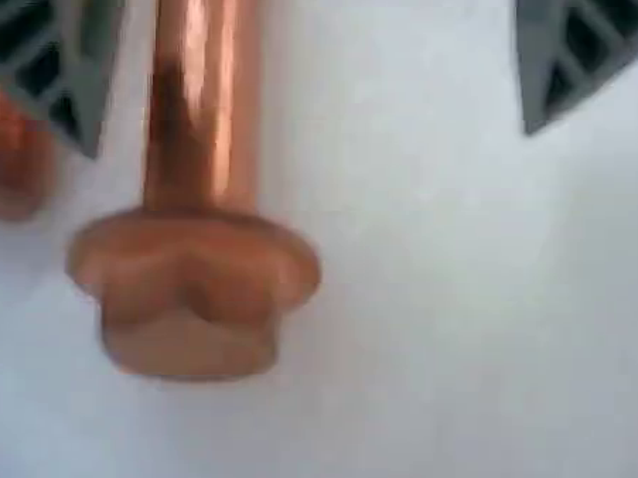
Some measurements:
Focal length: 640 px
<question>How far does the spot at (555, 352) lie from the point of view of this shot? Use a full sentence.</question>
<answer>Relative to the camera, the spot at (555, 352) sits at a depth of 0.144m.</answer>
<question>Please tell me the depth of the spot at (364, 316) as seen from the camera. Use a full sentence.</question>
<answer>Looking through the camera, the spot at (364, 316) is about 0.137m away.</answer>
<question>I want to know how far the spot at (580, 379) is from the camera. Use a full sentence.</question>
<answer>Judging by eye, the spot at (580, 379) is 0.147m from the camera.</answer>
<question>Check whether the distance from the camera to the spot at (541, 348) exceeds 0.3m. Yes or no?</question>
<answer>No</answer>
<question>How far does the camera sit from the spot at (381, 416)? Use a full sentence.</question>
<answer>In this image, the depth of the spot at (381, 416) is roughly 0.146m.</answer>
